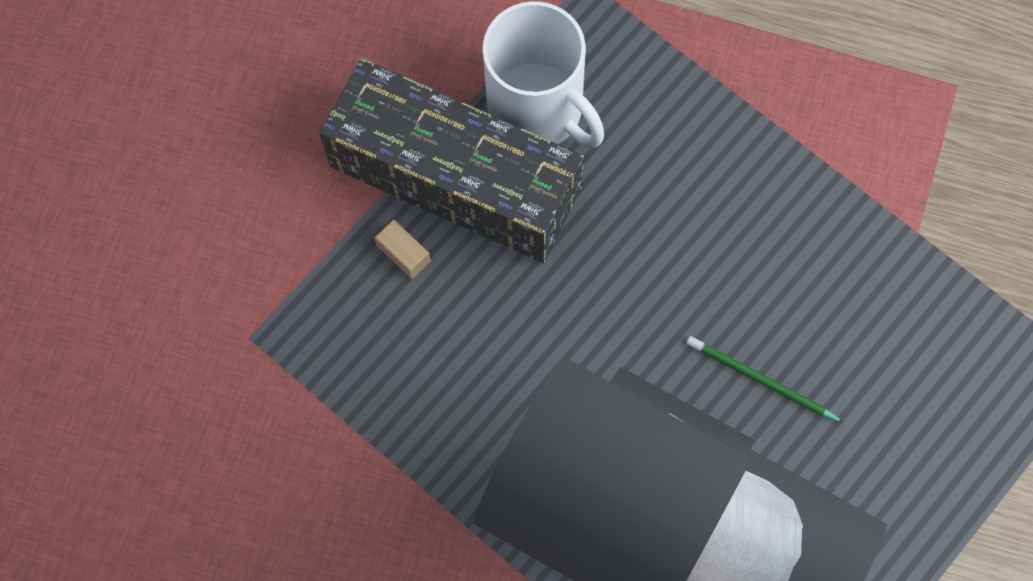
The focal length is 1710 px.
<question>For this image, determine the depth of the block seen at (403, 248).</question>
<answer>1.35 metres</answer>
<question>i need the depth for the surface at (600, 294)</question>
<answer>1.36 metres</answer>
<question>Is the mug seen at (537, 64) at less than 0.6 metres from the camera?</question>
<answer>no</answer>
